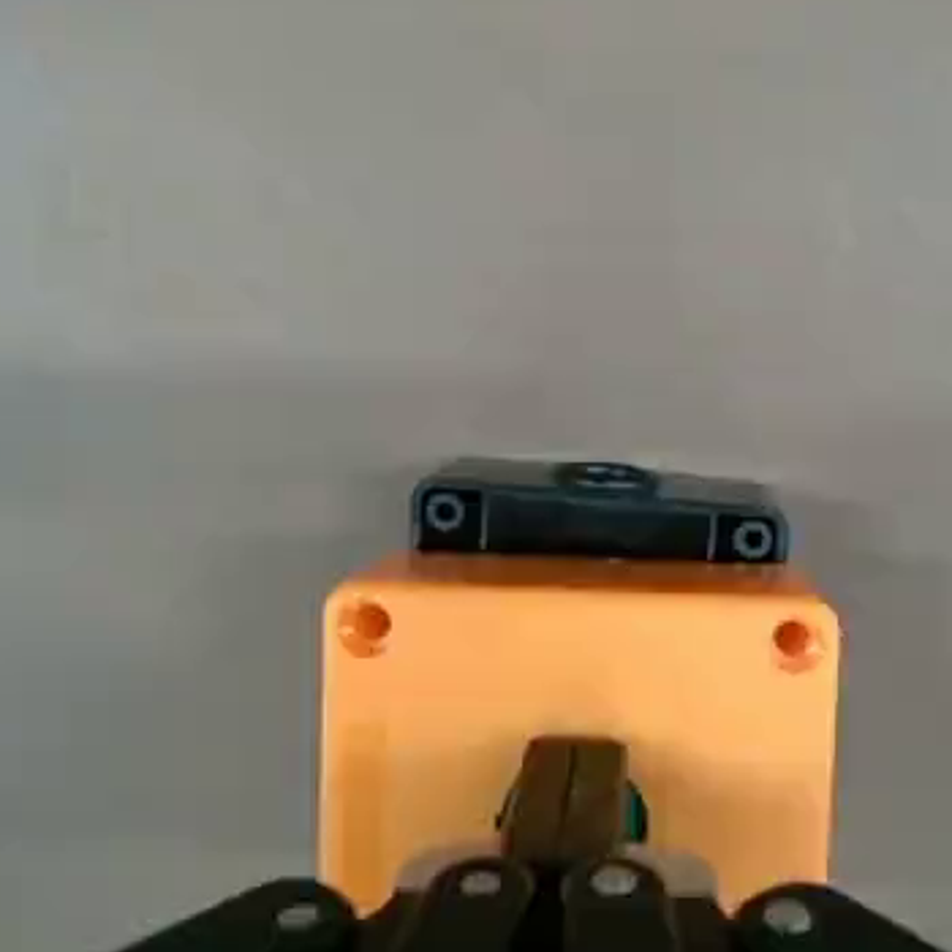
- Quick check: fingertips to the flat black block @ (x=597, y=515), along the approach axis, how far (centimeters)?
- 4.2 cm along the approach axis.
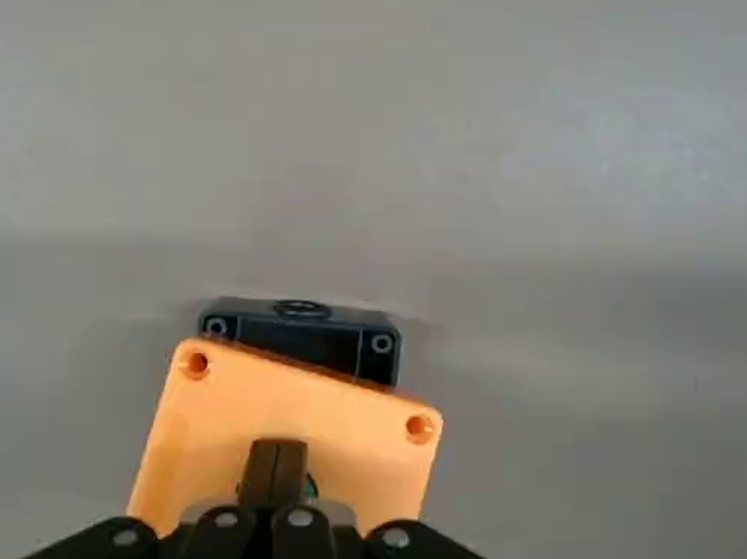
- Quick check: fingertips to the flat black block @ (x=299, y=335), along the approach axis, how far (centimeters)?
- 4.7 cm along the approach axis.
